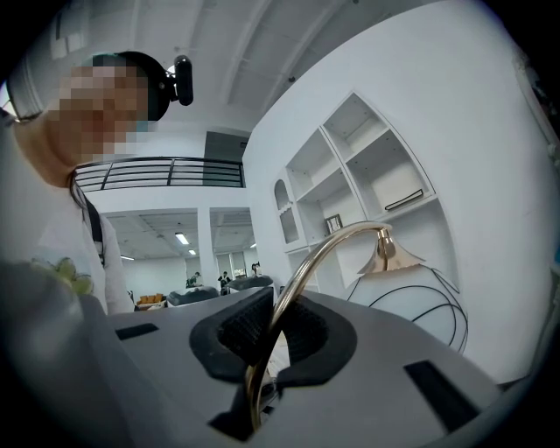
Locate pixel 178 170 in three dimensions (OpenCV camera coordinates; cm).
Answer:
(-220.0, -112.5, 236.4)

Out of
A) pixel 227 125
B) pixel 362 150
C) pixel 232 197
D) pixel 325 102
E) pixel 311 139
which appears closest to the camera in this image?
pixel 362 150

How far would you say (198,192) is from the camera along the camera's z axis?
86.53 inches

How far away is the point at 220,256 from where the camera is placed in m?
5.467

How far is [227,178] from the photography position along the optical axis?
2.927 meters

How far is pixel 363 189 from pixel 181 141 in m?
4.187

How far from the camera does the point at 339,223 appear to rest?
2.911ft

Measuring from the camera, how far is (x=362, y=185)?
591mm

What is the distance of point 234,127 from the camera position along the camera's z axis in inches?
134.28

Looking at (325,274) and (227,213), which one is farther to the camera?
(227,213)

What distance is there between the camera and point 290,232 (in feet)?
3.310

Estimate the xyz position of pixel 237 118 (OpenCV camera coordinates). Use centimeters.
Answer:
(-134.1, -336.6, 355.5)

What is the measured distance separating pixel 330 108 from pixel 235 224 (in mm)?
3457

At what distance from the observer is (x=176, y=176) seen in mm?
2312

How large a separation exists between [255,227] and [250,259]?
11.283 ft

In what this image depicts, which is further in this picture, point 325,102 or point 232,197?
point 232,197

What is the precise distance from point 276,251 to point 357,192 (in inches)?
52.58

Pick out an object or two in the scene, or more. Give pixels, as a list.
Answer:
- gold tube [324,246]
